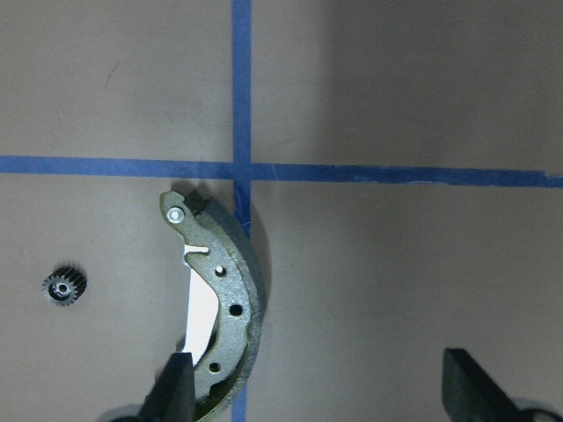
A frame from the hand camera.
The small black bearing gear, relative to the gripper: left side or right side?
Left.
Depth of the small black bearing gear from the viewer in m?
0.245 meters.
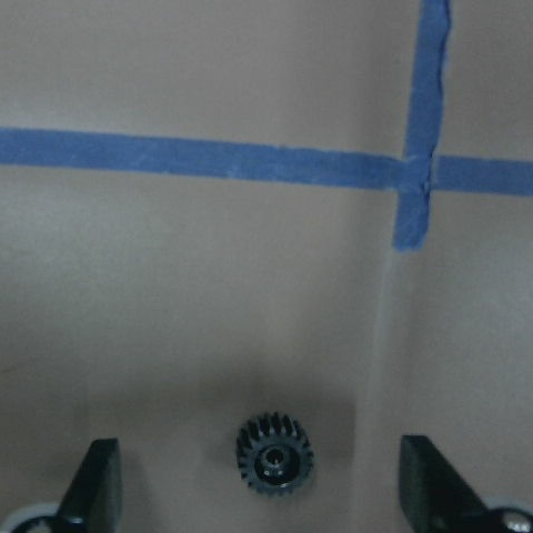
Depth of the small black bearing gear from the viewer in m?
0.152 meters.
